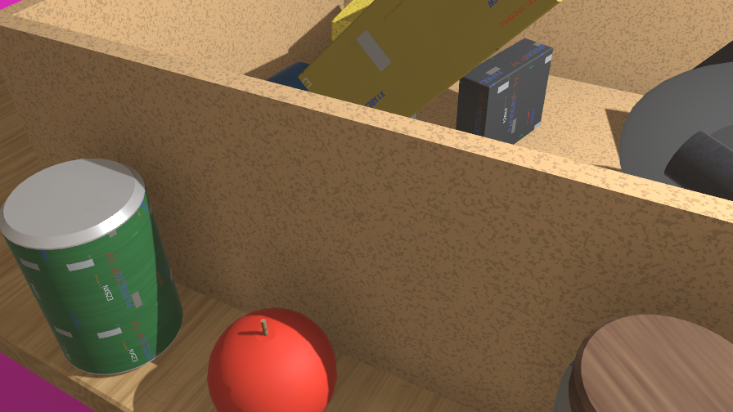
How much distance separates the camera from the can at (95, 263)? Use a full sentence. Measured from the camera, the can at (95, 263) is 332 millimeters away.
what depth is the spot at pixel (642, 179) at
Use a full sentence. The camera sees the spot at pixel (642, 179) at a depth of 246 millimeters.
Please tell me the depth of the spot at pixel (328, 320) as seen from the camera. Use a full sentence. Relative to the camera, the spot at pixel (328, 320) sits at a depth of 382 millimeters.
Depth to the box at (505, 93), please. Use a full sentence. In this image, the depth of the box at (505, 93) is roughly 507 millimeters.
